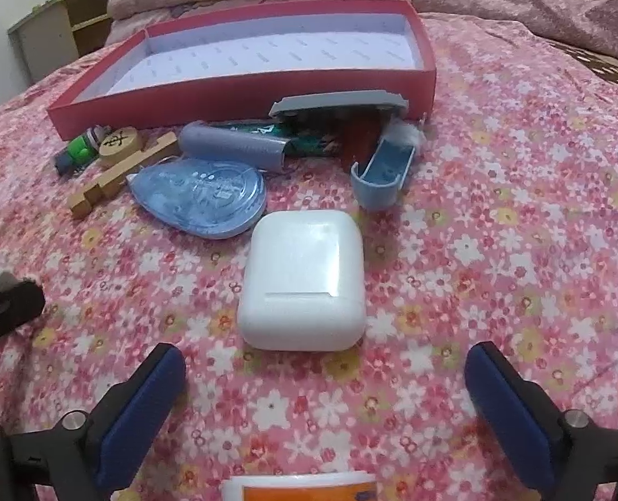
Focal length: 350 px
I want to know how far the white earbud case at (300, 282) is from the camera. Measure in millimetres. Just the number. 113
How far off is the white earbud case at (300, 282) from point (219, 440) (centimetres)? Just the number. 6.1
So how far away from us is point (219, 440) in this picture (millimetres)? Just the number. 102
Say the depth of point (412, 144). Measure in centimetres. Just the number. 15.7
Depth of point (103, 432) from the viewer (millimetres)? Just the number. 64
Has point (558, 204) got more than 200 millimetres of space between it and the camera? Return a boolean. false
